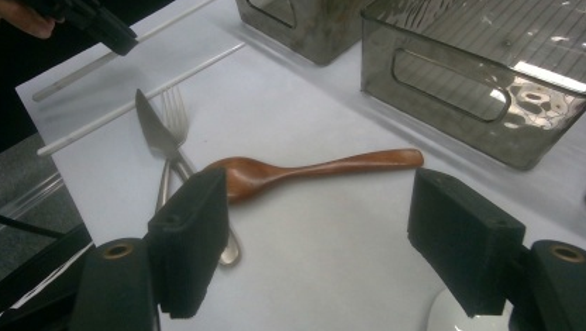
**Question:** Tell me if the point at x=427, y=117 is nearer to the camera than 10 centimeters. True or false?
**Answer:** false

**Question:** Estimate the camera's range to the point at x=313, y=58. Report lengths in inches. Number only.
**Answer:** 12.5

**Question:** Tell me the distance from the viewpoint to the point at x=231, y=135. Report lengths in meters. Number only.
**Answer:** 0.285

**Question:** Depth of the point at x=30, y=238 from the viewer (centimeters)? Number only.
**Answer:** 103.4

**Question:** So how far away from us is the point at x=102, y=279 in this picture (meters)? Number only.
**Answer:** 0.058

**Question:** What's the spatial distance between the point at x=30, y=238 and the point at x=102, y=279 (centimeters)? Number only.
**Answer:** 132.3

